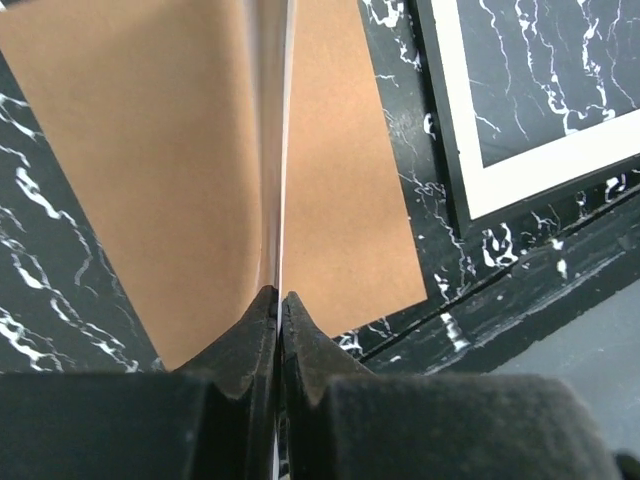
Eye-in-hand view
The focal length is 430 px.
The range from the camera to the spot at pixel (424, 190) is 18.9 inches.
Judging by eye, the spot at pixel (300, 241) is 17.9 inches from the camera.
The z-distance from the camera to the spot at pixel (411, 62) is 17.1 inches.
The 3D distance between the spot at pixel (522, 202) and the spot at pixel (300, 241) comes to 10.2 inches.
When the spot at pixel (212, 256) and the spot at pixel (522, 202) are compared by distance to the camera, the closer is the spot at pixel (212, 256).
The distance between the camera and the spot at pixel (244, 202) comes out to 16.7 inches.
